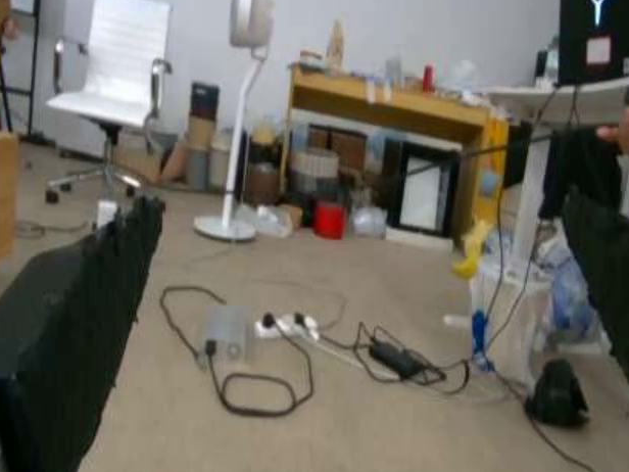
From the camera, how far is pixel (533, 463) (m)? Tell me briefly. Maybe 1.20 m.
In this image, is pixel (307, 5) over 5.6 m away from the camera? True or false? False.
Q: distance between pixel (124, 157) and pixel (466, 461) (m)? Tell me briefly. Somewhere around 2.57 m.
If I'm looking through this camera, how far away is pixel (124, 157) (m)? Tell me briefly. Close to 3.09 m.
Measure pixel (493, 181) to pixel (438, 316), straight line. Give it in m. Tell me briefly. Roughly 2.11 m in a straight line.
